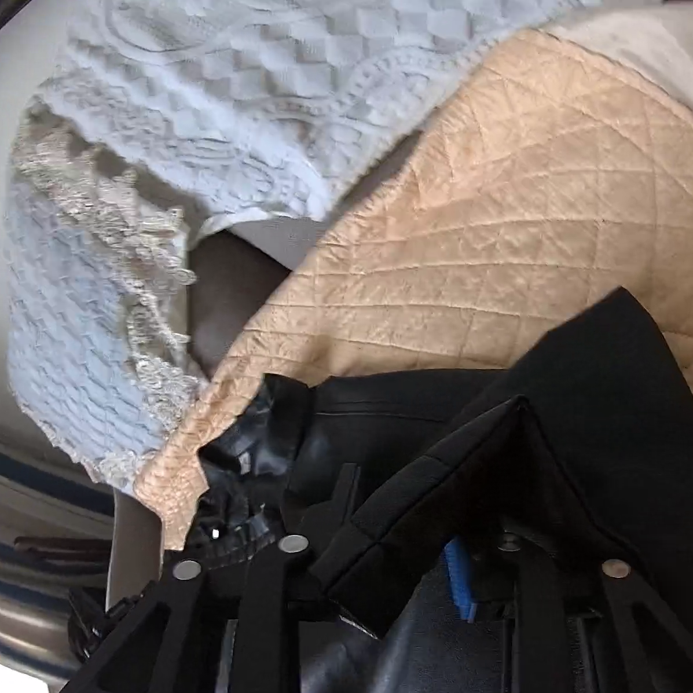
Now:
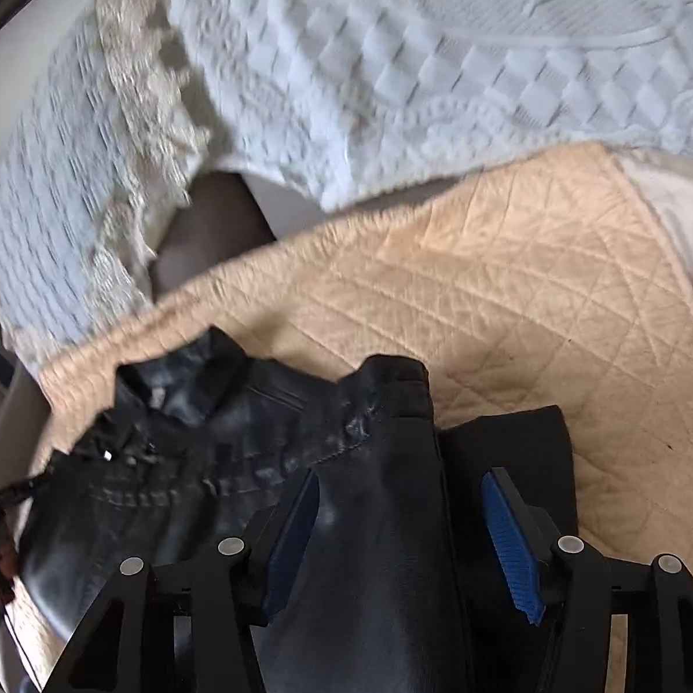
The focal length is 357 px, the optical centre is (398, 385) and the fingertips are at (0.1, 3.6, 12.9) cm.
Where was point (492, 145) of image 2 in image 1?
[432, 82]
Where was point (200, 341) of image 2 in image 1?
[261, 393]
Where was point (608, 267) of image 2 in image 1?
[600, 132]
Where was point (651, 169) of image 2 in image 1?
[584, 23]
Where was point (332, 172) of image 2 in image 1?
[305, 183]
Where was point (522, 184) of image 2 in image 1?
[480, 102]
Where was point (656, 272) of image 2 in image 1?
[648, 113]
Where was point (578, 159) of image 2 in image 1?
[514, 52]
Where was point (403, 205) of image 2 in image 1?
[386, 180]
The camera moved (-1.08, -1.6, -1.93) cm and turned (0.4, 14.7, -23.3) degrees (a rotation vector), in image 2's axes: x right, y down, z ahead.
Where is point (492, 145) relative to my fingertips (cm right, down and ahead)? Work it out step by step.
In image 1: (432, 82)
Lens distortion: too large to triangulate
Depth ≈ 21.5 cm
Right of the camera ≈ 7.0 cm
Down from the camera ≈ -18.0 cm
Offset = (right, down, depth) - fingertips = (7.0, -18.0, 21.5) - (0.1, 3.6, 12.9) = (6.9, -21.6, 8.6) cm
Between the fingers? no
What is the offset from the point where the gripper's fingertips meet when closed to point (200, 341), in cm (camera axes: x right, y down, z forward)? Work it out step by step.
In image 1: (261, 393)
Lens distortion: too large to triangulate
Depth ≈ 29.8 cm
Right of the camera ≈ -18.7 cm
Down from the camera ≈ -4.2 cm
Offset = (right, down, depth) - fingertips = (-18.7, -4.2, 29.8) - (0.1, 3.6, 12.9) = (-18.8, -7.8, 16.9) cm
Between the fingers? no
